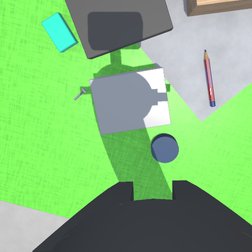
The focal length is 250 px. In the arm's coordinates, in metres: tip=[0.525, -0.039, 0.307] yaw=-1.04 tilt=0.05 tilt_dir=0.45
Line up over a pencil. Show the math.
Pencil: pixel (209, 80)
Spot straight below the gripper: (149, 108)
Offset right in the picture ≈ 0.097 m
Offset up in the picture ≈ 0.030 m
Picture right, in the arm's axes = (cos(yaw), sin(yaw)) = (cos(-1.04), sin(-1.04)) = (0.506, -0.862)
Picture up, in the arm's axes = (-sin(yaw), cos(yaw)) = (0.862, 0.506)
Move = offset right * picture right + offset up * picture up = 0.097 * (0.506, -0.862) + 0.030 * (0.862, 0.506) = (0.075, -0.068) m
Goal = tip + move = (0.525, -0.039) + (0.075, -0.068) = (0.600, -0.107) m
Distance to move = sqrt(0.075^2 + (-0.068)^2) = 0.101 m
Lined up already (within 0.02 m)? 0.101 >= 0.02, so no
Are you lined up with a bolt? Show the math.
Bolt: pixel (81, 93)
Spot straight below the gripper: (149, 108)
Offset right in the picture ≈ -0.110 m
Offset up in the picture ≈ 0.016 m
Picture right, in the arm's axes = (cos(yaw), sin(yaw)) = (cos(-1.04), sin(-1.04)) = (0.506, -0.862)
Picture up, in the arm's axes = (-sin(yaw), cos(yaw)) = (0.862, 0.506)
Move = offset right * picture right + offset up * picture up = -0.110 * (0.506, -0.862) + 0.016 * (0.862, 0.506) = (-0.042, 0.103) m
Goal = tip + move = (0.525, -0.039) + (-0.042, 0.103) = (0.483, 0.064) m
Distance to move = sqrt((-0.042)^2 + 0.103^2) = 0.111 m
Lined up (within 0.02 m)? 0.111 >= 0.02, so no
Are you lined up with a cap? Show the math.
Cap: pixel (164, 148)
Spot straight below the gripper: (149, 108)
Offset right in the picture ≈ 0.023 m
Offset up in the picture ≈ -0.077 m
Picture right, in the arm's axes = (cos(yaw), sin(yaw)) = (cos(-1.04), sin(-1.04)) = (0.506, -0.862)
Picture up, in the arm's axes = (-sin(yaw), cos(yaw)) = (0.862, 0.506)
Move = offset right * picture right + offset up * picture up = 0.023 * (0.506, -0.862) + (-0.077) * (0.862, 0.506) = (-0.055, -0.059) m
Goal = tip + move = (0.525, -0.039) + (-0.055, -0.059) = (0.470, -0.098) m
Distance to move = sqrt((-0.055)^2 + (-0.059)^2) = 0.081 m
Lined up (within 0.02 m)? 0.081 >= 0.02, so no
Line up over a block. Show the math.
Block: pixel (60, 32)
Spot straight below the gripper: (149, 108)
Offset right in the picture ≈ -0.129 m
Offset up in the picture ≈ 0.110 m
Picture right, in the arm's axes = (cos(yaw), sin(yaw)) = (cos(-1.04), sin(-1.04)) = (0.506, -0.862)
Picture up, in the arm's axes = (-sin(yaw), cos(yaw)) = (0.862, 0.506)
Move = offset right * picture right + offset up * picture up = -0.129 * (0.506, -0.862) + 0.110 * (0.862, 0.506) = (0.030, 0.167) m
Goal = tip + move = (0.525, -0.039) + (0.030, 0.167) = (0.555, 0.128) m
Distance to move = sqrt(0.030^2 + 0.167^2) = 0.170 m
Lined up already (within 0.02 m)? 0.170 >= 0.02, so no
